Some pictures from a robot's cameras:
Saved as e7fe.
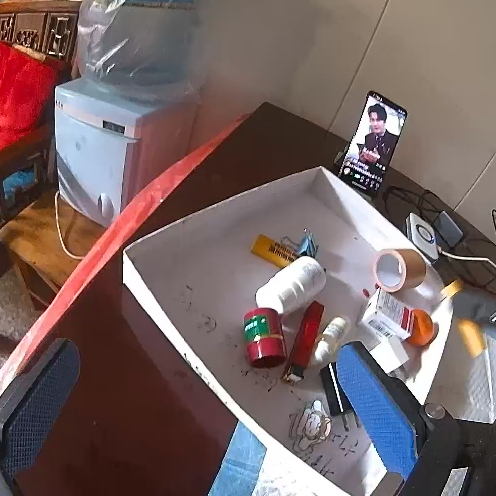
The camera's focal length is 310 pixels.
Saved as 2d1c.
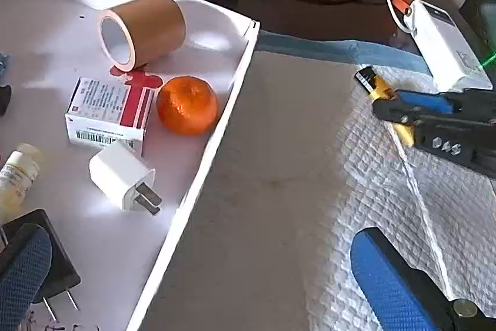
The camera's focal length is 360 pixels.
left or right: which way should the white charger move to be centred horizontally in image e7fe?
Left

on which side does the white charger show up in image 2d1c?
Left

